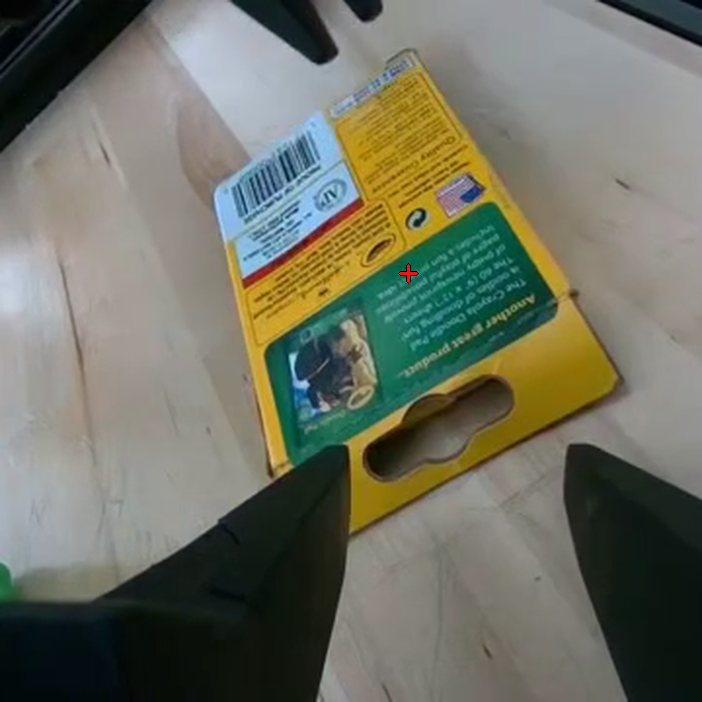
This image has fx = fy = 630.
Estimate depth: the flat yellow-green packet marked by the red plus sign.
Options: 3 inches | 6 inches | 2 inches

6 inches

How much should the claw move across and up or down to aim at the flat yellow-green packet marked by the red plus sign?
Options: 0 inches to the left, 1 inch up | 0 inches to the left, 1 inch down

0 inches to the left, 1 inch up

